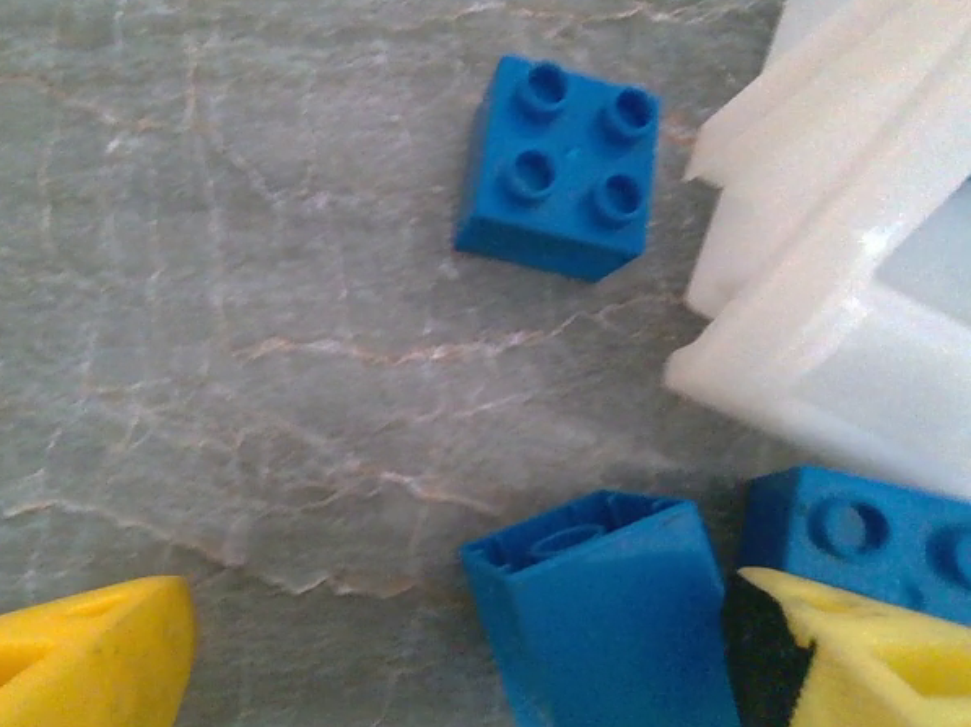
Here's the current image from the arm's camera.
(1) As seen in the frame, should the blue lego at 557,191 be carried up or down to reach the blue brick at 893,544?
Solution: Down
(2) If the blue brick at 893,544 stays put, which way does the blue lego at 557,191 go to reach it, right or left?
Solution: Right
